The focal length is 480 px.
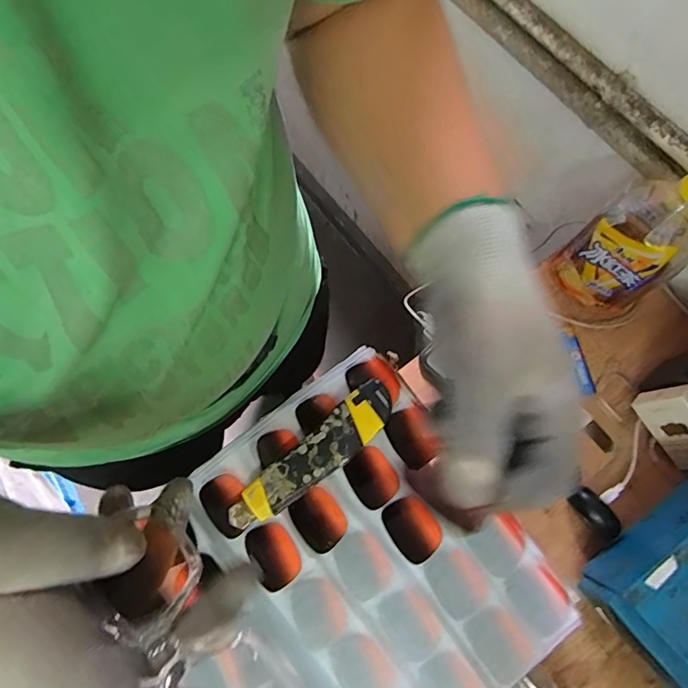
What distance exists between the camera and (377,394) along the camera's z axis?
396 mm

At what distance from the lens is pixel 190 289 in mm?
261

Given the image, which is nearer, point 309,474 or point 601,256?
point 309,474

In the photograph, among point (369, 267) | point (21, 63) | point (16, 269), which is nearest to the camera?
point (21, 63)

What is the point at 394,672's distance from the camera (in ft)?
1.163

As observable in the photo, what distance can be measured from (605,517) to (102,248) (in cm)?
49.7

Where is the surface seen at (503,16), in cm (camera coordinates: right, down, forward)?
(18.4, -37.6, 55.0)

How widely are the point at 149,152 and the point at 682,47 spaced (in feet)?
1.618

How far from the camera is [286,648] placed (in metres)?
0.359

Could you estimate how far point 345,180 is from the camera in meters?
1.253

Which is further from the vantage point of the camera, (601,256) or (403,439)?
(601,256)

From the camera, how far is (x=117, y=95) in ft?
0.604

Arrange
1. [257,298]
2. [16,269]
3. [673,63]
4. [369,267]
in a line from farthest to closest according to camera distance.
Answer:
[369,267] → [673,63] → [257,298] → [16,269]

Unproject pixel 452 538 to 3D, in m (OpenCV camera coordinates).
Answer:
(0.085, 0.153, 0.376)

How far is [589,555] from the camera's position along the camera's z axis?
1.634 feet

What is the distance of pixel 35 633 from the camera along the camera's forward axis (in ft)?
0.575

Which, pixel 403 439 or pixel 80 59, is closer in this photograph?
pixel 80 59

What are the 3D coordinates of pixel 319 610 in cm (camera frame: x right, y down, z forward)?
(-1.9, 20.5, 36.7)

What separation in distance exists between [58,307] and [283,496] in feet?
0.734

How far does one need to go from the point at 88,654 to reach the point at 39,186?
7.07 inches

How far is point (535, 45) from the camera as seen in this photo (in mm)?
534

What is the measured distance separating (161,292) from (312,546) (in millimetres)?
237

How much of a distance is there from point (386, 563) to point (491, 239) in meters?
0.262
